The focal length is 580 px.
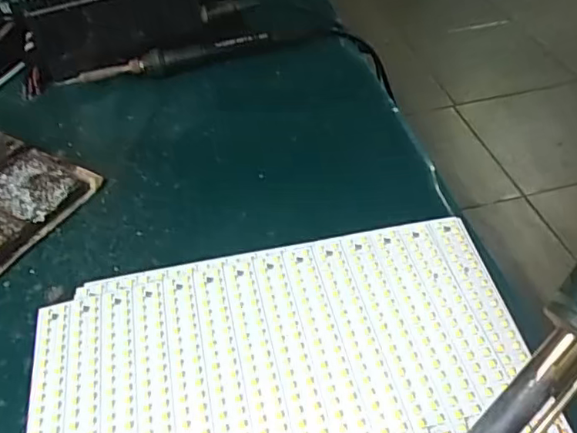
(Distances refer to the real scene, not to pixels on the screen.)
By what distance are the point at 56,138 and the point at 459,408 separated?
0.362m

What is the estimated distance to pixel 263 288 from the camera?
1.093 ft

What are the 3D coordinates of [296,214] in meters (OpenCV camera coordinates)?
(0.006, -0.001, 0.397)

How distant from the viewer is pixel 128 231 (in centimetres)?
39.6

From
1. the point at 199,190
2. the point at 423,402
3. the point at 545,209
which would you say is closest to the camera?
the point at 423,402

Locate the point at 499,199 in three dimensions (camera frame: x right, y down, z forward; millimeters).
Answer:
(499, -39, 1383)

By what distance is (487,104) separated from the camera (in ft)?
5.325

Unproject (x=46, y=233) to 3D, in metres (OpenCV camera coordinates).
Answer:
(-0.164, 0.012, 0.396)

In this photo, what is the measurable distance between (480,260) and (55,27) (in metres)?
0.387

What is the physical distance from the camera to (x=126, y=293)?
0.340m

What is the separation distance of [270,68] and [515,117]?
4.122 ft

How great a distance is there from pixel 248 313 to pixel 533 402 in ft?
0.532

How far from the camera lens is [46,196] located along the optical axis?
0.399m

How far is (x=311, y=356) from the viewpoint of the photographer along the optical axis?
0.989 ft

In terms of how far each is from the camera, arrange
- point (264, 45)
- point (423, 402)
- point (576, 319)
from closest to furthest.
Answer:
point (576, 319)
point (423, 402)
point (264, 45)

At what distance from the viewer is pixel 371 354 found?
29.9 centimetres

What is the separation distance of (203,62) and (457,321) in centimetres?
32.9

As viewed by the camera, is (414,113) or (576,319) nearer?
(576,319)

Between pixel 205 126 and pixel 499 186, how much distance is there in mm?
1111

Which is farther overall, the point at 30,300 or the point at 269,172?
the point at 269,172

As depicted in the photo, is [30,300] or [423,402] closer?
[423,402]

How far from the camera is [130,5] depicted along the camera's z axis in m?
0.488

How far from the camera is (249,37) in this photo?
524 millimetres
